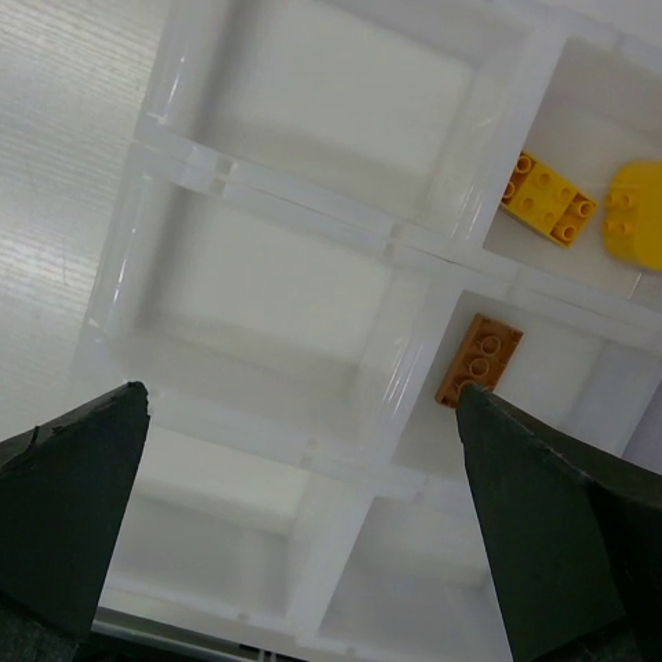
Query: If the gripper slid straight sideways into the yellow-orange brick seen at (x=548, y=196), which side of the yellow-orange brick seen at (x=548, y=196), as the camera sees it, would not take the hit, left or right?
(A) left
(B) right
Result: B
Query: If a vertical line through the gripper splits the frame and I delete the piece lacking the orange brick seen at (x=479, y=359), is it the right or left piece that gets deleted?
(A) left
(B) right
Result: A
